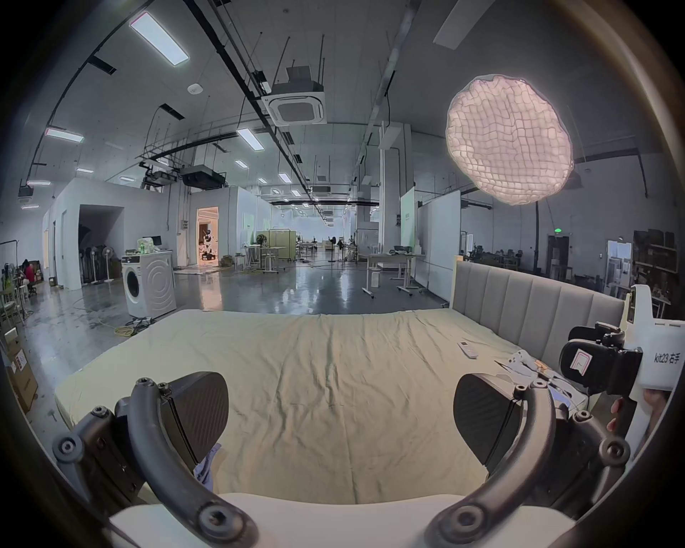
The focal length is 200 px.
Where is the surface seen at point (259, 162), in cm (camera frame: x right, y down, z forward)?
(-333.1, -448.0, 686.6)

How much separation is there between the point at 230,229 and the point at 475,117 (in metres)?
7.41

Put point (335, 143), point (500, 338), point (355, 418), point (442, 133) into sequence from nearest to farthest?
point (355, 418) < point (500, 338) < point (442, 133) < point (335, 143)

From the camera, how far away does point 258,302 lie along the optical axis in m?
3.08

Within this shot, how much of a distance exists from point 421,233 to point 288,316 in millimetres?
3811

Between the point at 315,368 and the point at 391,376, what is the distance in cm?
27.6

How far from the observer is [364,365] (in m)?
0.73

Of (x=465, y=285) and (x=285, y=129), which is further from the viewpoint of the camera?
(x=285, y=129)

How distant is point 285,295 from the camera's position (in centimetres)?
356.2

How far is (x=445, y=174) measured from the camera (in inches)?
269.58

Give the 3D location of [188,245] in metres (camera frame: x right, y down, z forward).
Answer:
(-5.918, -1.108, 6.279)

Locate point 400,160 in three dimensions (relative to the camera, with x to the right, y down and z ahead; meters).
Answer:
(1.901, -3.797, 5.906)

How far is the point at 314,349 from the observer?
0.83 meters

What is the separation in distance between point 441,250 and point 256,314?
122.77 inches

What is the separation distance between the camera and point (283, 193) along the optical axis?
7467 millimetres

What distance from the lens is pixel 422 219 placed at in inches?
160.98

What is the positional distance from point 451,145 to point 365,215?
6712 mm

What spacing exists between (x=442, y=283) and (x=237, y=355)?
327.8 cm

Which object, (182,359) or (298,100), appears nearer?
(182,359)

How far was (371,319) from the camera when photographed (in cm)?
120.2

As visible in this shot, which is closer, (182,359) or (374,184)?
(182,359)

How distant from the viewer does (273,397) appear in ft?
1.70

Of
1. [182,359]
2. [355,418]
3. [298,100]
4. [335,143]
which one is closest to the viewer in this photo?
[355,418]
